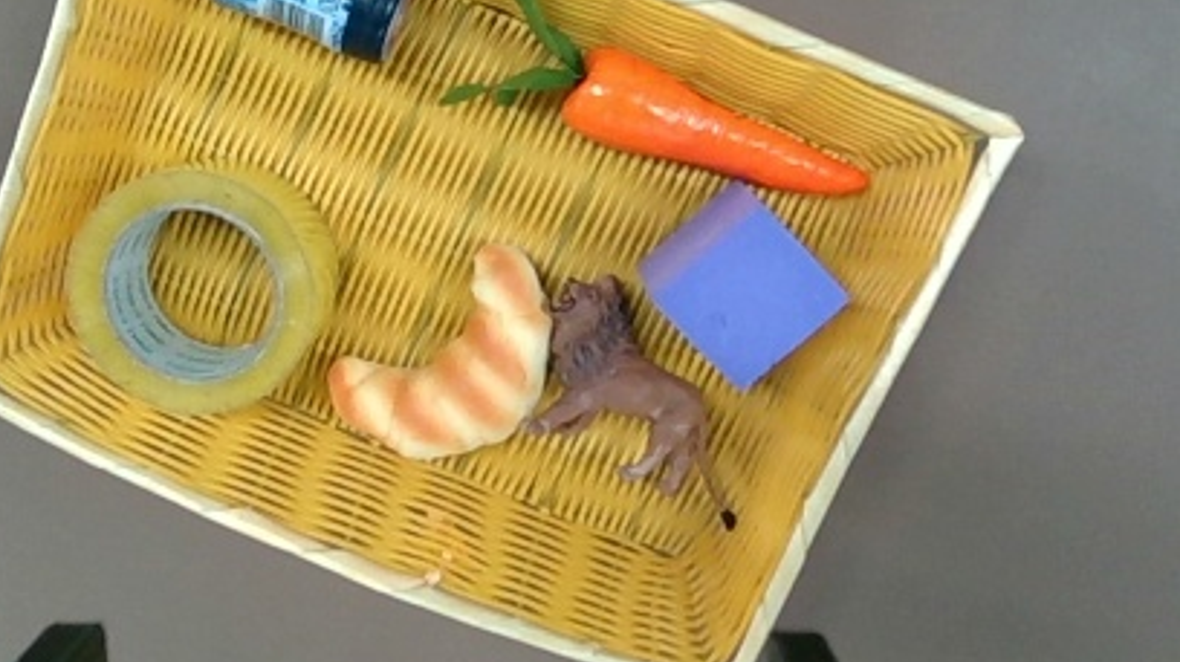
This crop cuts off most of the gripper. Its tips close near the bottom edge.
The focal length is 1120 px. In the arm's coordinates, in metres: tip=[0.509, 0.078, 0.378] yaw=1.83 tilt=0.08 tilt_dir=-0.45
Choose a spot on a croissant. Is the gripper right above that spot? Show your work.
Croissant: at (452, 374)
Spot straight below the gripper: (531, 238)
Offset right in the picture: about -0.036 m
Offset up in the picture: about -0.059 m
Picture right, in the arm's axes = (cos(yaw), sin(yaw)) = (cos(1.83), sin(1.83)) = (-0.256, 0.967)
Picture up, in the arm's axes = (-sin(yaw), cos(yaw)) = (-0.967, -0.256)
Move = offset right * picture right + offset up * picture up = -0.036 * (-0.256, 0.967) + (-0.059) * (-0.967, -0.256) = (0.066, -0.020) m
Target = tip + move = (0.509, 0.078) + (0.066, -0.020) = (0.575, 0.058) m
Length of the move = sqrt(0.066^2 + (-0.020)^2) = 0.069 m
Lined up (within 0.02 m)? 0.069 >= 0.02, so no
